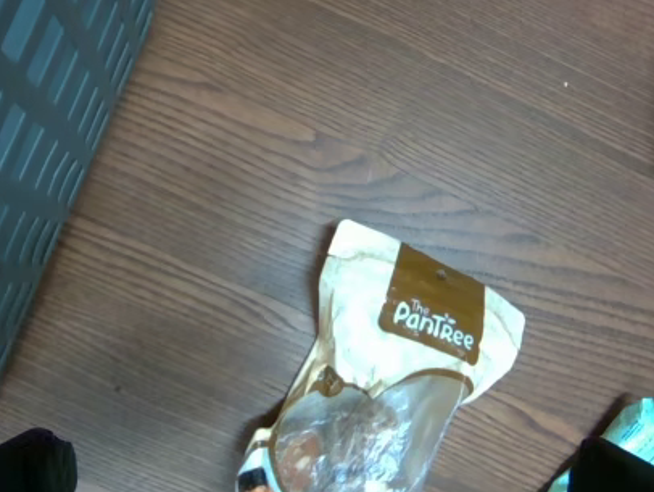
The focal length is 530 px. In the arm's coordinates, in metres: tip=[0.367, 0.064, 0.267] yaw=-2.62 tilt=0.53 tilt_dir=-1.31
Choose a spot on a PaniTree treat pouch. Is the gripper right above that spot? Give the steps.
PaniTree treat pouch: at (421, 331)
Where the gripper would land: (258, 343)
Gap right in the image ~ 0.100 m
Gap up in the image ~ 0.012 m
Image right, in the arm's axes = (cos(yaw), sin(yaw)) = (cos(-2.62), sin(-2.62)) = (-0.867, -0.498)
Image up, in the arm's axes = (-sin(yaw), cos(yaw)) = (0.498, -0.867)
Move = gap right * image right + gap up * image up = 0.100 * (-0.867, -0.498) + 0.012 * (0.498, -0.867) = (-0.081, -0.060) m
New position = tip + move = (0.367, 0.064) + (-0.081, -0.060) = (0.286, 0.004) m
Distance to move = sqrt((-0.081)**2 + (-0.060)**2) = 0.101 m
Lined up (within 0.02 m)? 0.101 >= 0.02, so no
